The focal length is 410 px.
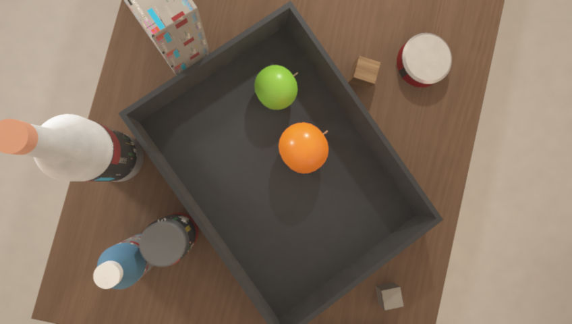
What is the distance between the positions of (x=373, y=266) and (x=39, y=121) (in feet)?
4.344

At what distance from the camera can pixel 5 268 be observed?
1.396m

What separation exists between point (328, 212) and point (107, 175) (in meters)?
0.339

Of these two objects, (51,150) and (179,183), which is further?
(179,183)

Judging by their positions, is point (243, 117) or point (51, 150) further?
point (243, 117)

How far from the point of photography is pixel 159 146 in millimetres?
650

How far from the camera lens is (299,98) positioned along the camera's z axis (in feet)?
2.219

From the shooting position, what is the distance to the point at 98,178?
0.511 metres

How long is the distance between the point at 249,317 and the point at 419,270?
291mm

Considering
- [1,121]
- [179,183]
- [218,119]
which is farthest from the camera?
[218,119]

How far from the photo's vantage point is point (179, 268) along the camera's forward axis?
2.123 ft

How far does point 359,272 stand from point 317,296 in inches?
3.05

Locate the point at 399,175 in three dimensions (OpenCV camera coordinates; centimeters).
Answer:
(17.7, 2.1, 63.9)

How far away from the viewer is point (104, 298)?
634 millimetres

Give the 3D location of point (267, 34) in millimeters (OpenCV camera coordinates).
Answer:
(-30, -206, 662)

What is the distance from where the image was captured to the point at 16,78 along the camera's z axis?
4.692ft

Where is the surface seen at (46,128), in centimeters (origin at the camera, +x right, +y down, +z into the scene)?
(-23.0, -3.2, 39.3)

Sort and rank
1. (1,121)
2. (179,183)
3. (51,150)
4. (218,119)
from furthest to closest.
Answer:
(218,119) → (179,183) → (51,150) → (1,121)

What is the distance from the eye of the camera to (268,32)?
2.137 ft

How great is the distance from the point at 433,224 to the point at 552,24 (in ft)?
4.850

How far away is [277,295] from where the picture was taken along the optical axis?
65.7 centimetres

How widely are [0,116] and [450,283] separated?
1.730 metres
